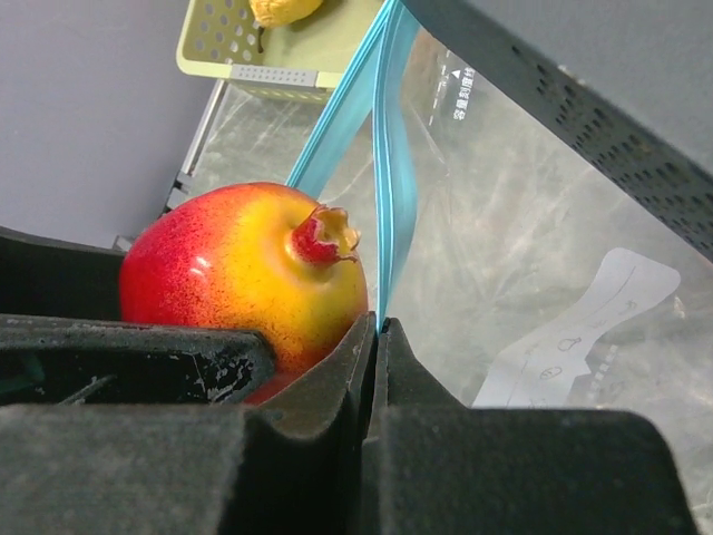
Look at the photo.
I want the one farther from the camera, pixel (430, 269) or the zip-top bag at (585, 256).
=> pixel (430, 269)
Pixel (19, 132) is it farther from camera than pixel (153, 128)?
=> no
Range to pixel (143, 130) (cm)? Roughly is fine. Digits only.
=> 50
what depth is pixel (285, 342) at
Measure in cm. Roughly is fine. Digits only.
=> 13
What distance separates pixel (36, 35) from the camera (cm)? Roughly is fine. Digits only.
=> 41
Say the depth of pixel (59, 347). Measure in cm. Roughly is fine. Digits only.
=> 10
